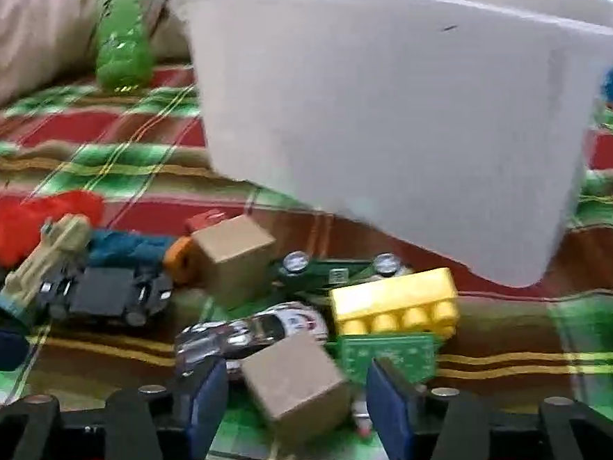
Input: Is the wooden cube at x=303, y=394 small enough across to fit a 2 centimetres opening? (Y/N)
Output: N
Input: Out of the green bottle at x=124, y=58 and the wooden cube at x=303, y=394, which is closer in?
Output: wooden cube
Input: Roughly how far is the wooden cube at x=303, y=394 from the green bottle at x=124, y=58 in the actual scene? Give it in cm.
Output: 47
